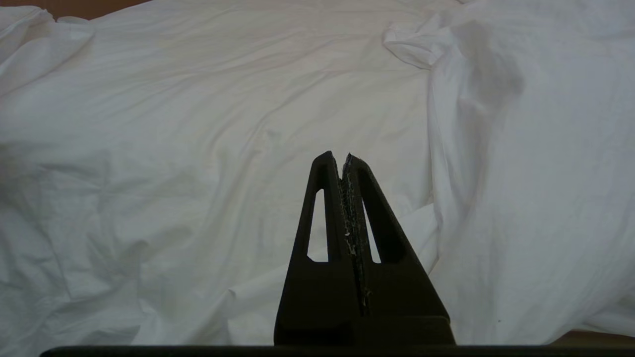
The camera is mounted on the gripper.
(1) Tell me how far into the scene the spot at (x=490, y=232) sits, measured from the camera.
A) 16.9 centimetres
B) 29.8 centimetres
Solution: B)
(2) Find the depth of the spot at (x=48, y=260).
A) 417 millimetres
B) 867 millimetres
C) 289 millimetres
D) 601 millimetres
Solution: A)
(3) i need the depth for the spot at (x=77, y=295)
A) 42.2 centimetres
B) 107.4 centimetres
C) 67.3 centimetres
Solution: A)
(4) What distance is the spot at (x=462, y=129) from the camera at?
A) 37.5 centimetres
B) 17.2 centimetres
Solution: A)
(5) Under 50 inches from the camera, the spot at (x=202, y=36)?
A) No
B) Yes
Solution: B)
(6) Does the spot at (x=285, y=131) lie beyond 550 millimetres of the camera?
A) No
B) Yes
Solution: A)
